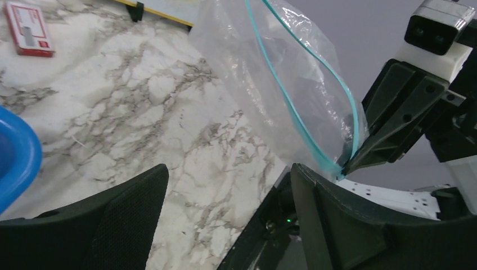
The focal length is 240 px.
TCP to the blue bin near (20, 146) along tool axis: 3.9 cm
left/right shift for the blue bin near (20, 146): left by 16.9 cm
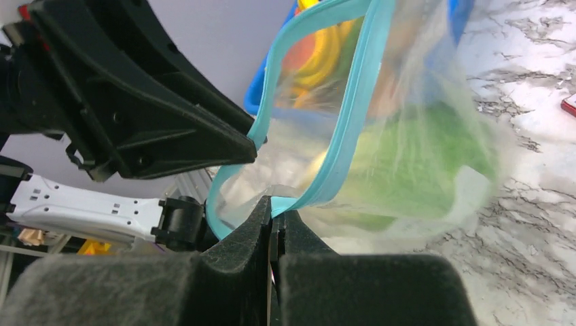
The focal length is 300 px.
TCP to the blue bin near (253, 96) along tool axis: 34.5 cm
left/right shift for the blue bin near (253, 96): left by 5.5 cm
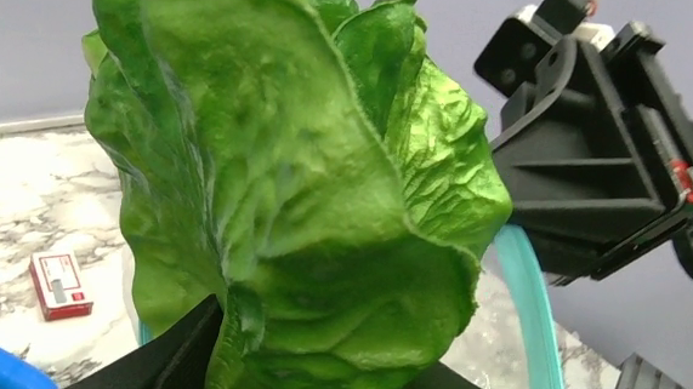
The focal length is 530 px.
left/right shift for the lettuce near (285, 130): right by 0.4 cm
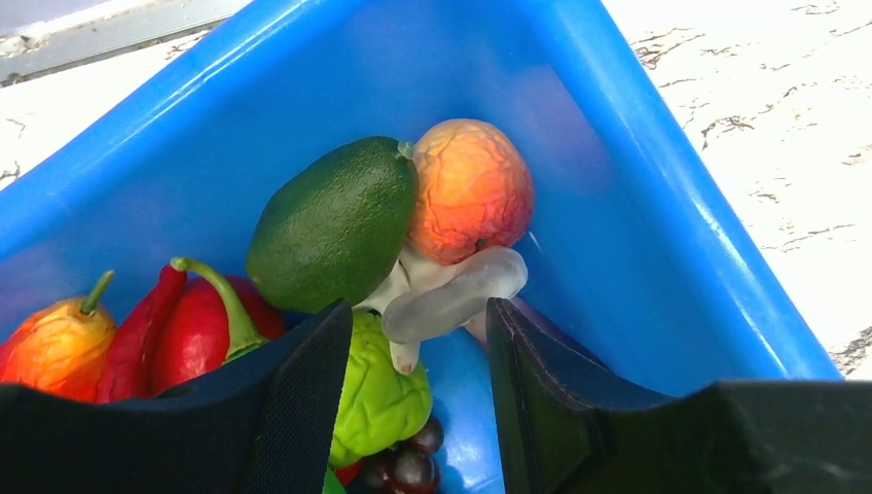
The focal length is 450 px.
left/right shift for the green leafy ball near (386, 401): left by 1.5 cm
